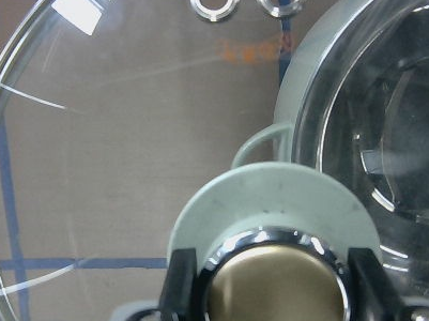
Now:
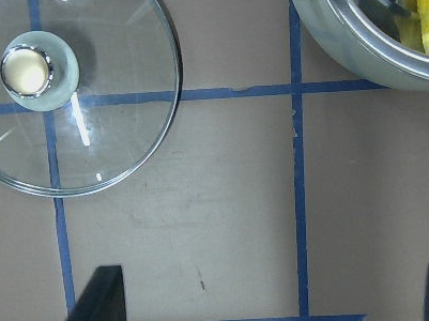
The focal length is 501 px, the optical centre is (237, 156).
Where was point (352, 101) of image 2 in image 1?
hidden
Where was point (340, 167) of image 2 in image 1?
out of view
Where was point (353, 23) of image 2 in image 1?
hidden
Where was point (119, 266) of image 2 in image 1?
on the gripper
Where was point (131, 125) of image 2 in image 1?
[106, 290]
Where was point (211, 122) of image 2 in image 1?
hidden
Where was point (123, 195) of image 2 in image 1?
out of view
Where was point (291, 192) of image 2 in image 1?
out of view
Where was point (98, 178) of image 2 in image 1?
out of view
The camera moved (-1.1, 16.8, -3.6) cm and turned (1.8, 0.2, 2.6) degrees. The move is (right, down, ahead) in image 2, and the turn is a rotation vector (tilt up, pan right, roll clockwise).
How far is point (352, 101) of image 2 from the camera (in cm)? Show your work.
Same point in image 1: hidden, so can't triangulate
Depth by eye ≈ 47.0 cm
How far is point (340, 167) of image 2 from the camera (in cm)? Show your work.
Same point in image 1: out of view, so can't triangulate
Depth by eye ≈ 48.2 cm
